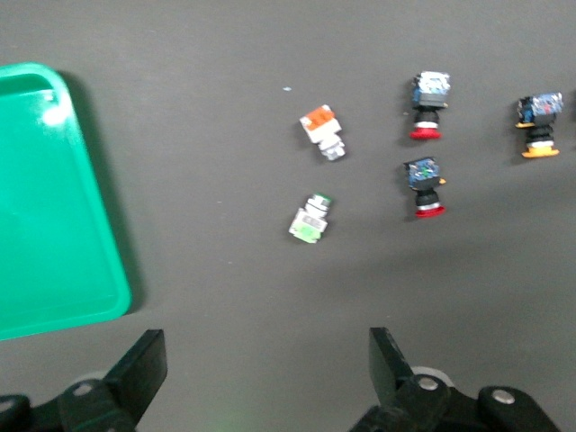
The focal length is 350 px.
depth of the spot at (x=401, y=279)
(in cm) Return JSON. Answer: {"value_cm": 50.4}
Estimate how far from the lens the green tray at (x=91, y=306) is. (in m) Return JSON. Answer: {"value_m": 0.480}
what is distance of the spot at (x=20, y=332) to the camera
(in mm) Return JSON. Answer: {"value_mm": 468}
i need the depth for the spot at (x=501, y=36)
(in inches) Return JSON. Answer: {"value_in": 17.1}
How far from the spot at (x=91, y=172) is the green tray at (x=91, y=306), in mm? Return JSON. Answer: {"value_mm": 190}
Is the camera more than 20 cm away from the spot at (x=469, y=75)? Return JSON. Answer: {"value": true}
